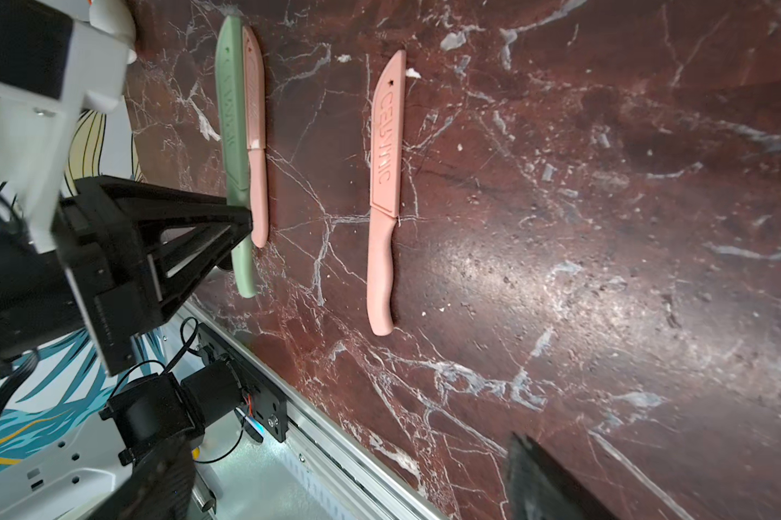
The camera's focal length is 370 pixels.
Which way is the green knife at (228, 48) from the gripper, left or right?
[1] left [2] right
1
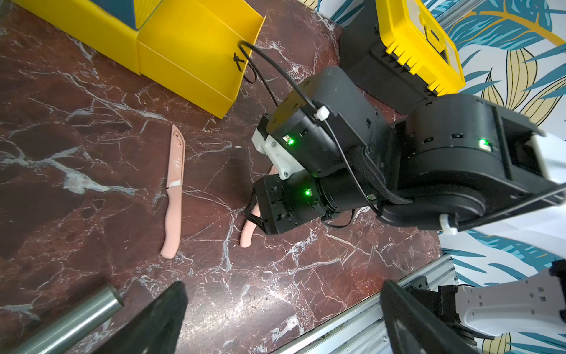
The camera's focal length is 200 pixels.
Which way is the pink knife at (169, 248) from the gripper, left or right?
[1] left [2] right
1
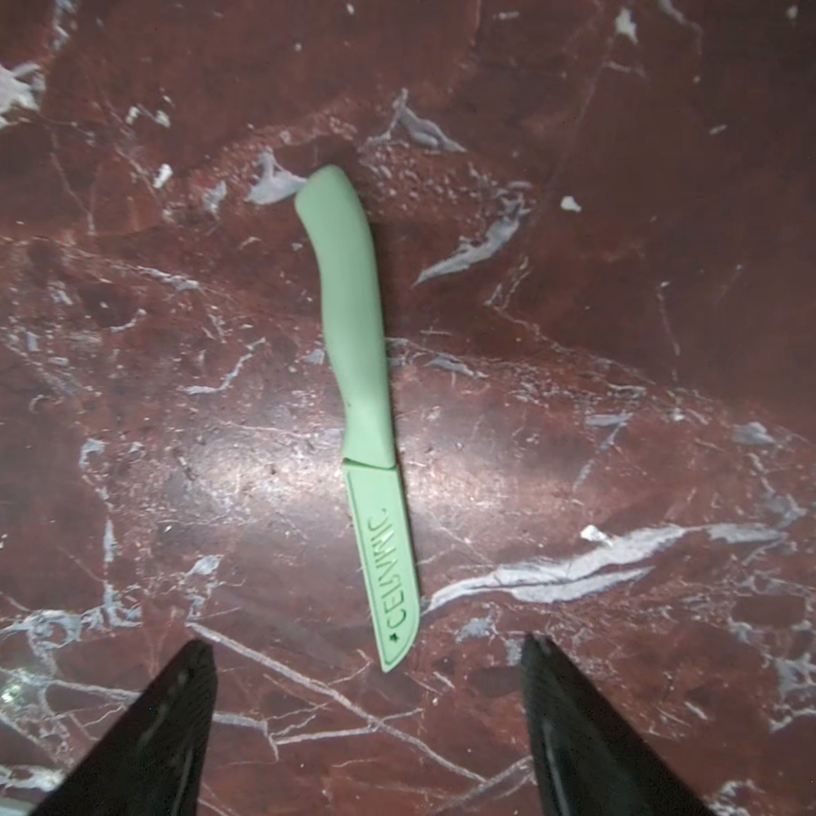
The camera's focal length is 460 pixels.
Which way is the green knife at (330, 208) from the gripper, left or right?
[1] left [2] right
1
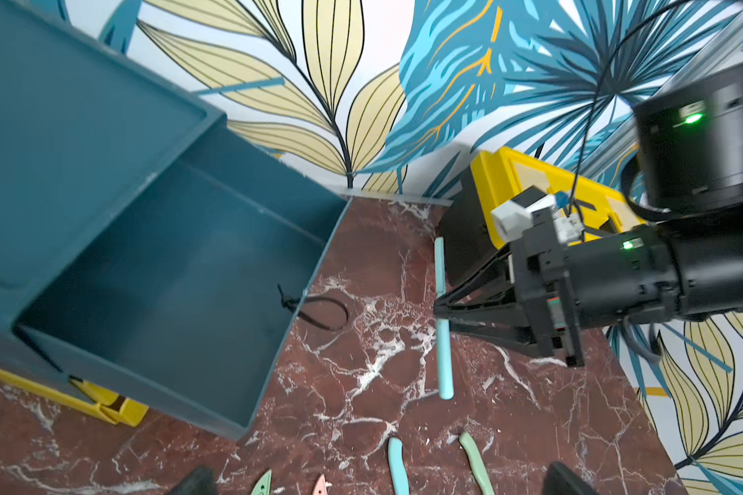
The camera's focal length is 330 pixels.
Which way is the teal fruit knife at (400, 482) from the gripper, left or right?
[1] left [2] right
2
